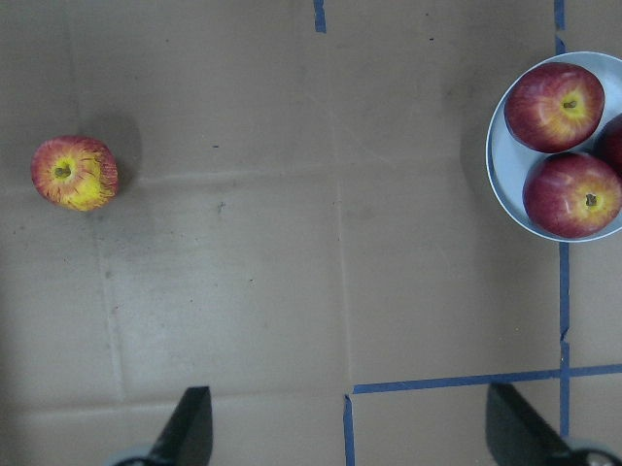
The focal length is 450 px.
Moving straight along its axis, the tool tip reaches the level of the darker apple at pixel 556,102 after 0.239 m.
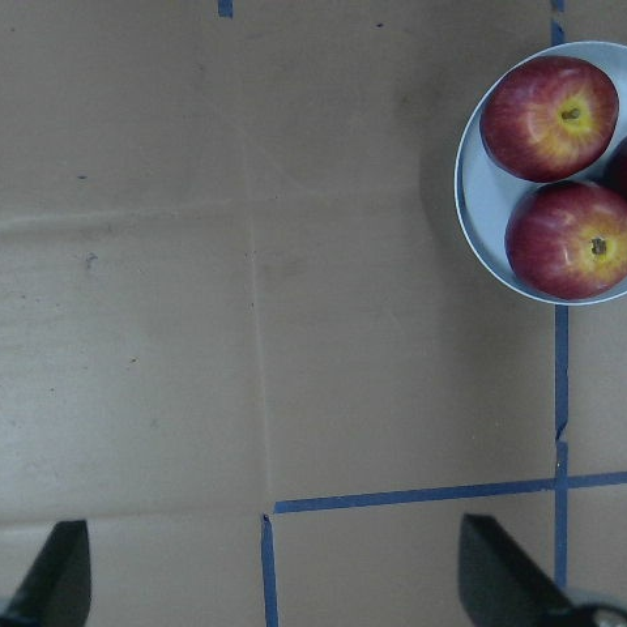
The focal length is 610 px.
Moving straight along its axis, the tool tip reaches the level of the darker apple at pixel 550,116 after 0.228 m.
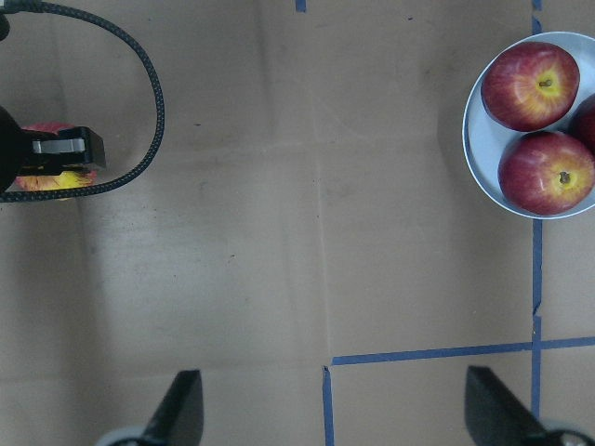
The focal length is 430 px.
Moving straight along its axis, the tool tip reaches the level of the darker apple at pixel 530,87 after 0.228 m.
